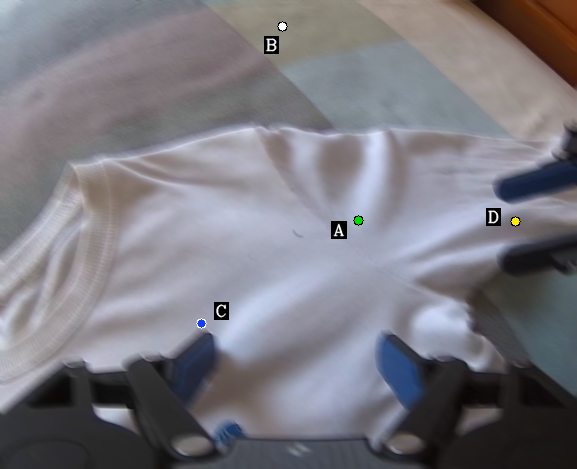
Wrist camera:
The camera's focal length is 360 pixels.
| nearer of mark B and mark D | mark D |
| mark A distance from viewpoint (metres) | 0.20 |
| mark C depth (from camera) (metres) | 0.16 |
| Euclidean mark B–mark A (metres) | 0.22 |
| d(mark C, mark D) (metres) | 0.22 |
